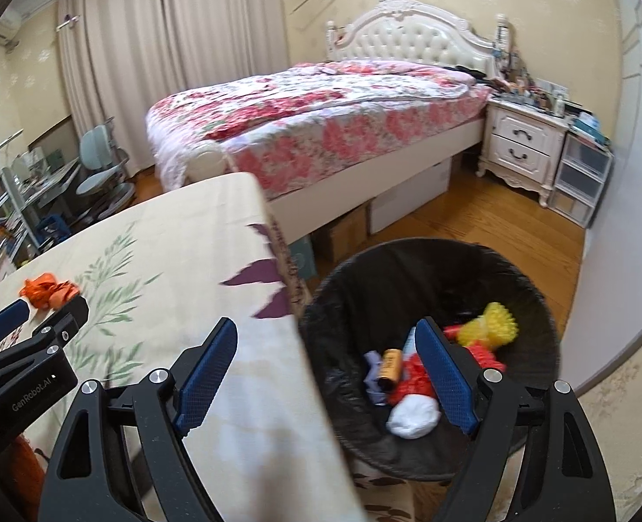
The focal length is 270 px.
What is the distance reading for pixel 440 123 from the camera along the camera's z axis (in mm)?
1016

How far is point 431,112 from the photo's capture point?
0.94 metres

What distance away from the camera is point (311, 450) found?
120 millimetres

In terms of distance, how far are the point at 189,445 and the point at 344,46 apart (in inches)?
119.72

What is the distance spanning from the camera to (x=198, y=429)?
125 mm

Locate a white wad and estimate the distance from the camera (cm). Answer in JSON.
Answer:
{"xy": [413, 419], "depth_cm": 22.3}

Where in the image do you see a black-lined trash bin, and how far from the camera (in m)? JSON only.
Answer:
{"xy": [431, 284], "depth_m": 0.339}

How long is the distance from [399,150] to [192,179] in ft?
2.49

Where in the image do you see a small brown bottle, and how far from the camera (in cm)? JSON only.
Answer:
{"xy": [390, 365], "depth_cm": 28.9}

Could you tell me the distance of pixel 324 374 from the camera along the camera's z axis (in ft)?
0.81

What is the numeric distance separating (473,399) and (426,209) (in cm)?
138.8

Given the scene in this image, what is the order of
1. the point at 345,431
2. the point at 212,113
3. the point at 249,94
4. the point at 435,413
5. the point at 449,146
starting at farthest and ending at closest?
the point at 449,146, the point at 249,94, the point at 212,113, the point at 435,413, the point at 345,431

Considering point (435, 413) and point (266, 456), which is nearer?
point (266, 456)

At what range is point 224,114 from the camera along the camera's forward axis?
66.8 cm

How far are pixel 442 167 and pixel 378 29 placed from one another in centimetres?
163.0

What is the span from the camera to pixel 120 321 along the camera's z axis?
18.3 centimetres

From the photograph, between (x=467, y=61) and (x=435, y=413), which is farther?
(x=467, y=61)

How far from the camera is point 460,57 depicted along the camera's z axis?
136.5cm

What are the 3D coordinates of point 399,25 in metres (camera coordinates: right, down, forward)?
(0.650, -1.966, 1.528)

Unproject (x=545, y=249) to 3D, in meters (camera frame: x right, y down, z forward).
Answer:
(1.116, -0.045, 0.996)
